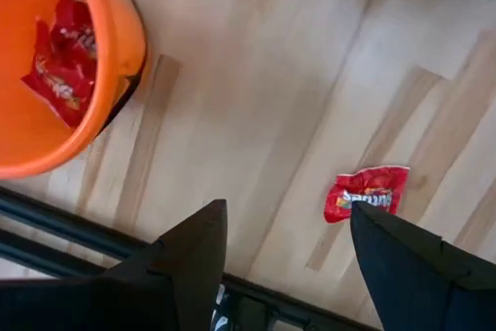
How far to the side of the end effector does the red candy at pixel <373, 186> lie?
right by 98 mm

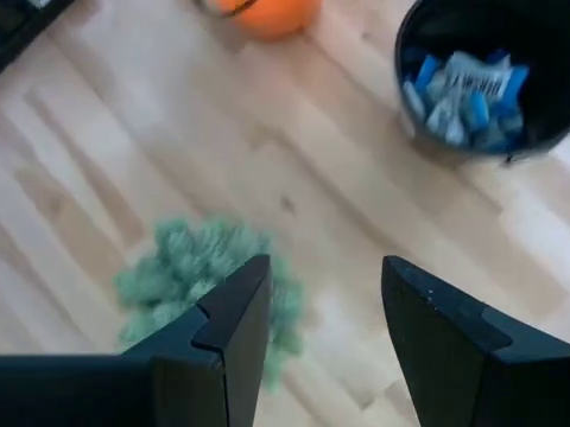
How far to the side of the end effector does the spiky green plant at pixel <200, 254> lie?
left by 85 mm

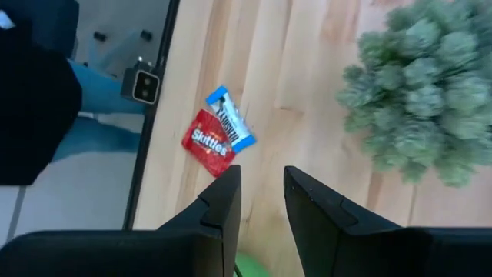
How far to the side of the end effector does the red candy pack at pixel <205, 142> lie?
left by 67 mm

